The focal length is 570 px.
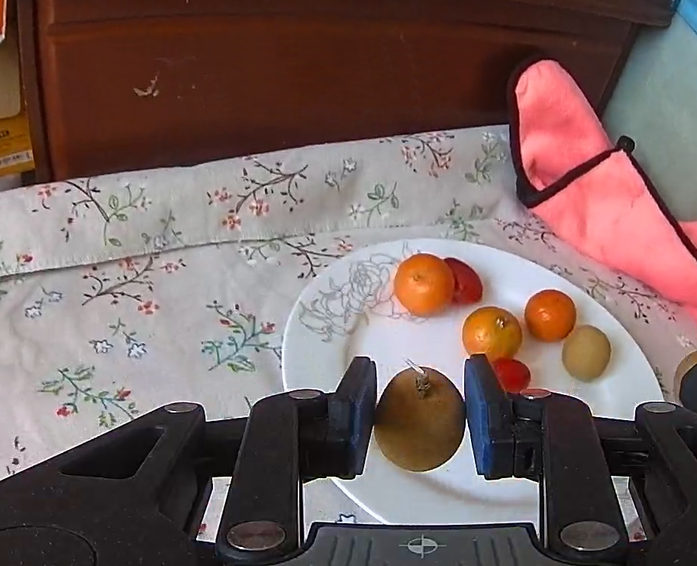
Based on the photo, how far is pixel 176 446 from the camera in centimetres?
8.6

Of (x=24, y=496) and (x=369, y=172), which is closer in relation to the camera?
(x=24, y=496)

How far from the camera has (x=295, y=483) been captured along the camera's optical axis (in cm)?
7.7

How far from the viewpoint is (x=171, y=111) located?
12.28 inches

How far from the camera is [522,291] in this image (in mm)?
333

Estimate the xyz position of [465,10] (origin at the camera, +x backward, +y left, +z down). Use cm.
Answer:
(-32.9, -7.2, -17.4)

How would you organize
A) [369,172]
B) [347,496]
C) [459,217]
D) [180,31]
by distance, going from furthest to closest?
[459,217], [369,172], [180,31], [347,496]

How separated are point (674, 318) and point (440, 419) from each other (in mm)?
305

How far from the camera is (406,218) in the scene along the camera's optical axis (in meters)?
0.376

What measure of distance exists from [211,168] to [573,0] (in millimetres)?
264

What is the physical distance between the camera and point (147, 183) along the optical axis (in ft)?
0.999

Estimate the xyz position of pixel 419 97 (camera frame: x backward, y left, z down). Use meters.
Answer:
(-0.370, -0.047, -0.126)

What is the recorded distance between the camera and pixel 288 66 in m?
0.319

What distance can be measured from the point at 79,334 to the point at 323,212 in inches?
6.47

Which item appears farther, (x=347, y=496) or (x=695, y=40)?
(x=695, y=40)

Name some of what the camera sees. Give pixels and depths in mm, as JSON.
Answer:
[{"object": "stemmed brown pear", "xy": [420, 418], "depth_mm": 132}, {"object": "cabinet", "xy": [317, 40], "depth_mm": 312}, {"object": "white plate", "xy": [309, 354], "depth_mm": 267}, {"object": "floral cloth", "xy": [42, 285], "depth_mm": 284}]

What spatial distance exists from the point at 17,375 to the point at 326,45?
249mm

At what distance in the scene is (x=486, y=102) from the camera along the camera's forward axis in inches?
15.58
